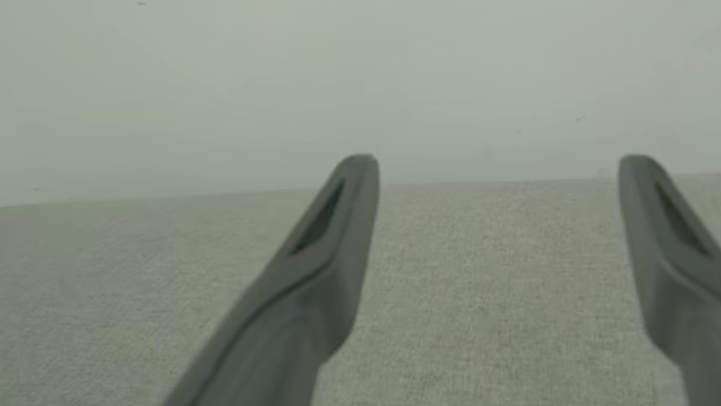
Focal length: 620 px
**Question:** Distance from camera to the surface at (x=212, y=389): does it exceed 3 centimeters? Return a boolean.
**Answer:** True

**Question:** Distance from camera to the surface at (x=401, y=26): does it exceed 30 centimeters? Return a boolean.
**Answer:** True

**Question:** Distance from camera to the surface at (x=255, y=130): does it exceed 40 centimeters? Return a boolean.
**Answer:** True

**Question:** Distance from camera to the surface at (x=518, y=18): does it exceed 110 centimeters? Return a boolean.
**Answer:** False

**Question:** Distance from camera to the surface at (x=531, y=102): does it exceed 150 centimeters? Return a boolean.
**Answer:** False

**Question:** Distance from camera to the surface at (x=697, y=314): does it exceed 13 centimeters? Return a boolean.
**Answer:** False

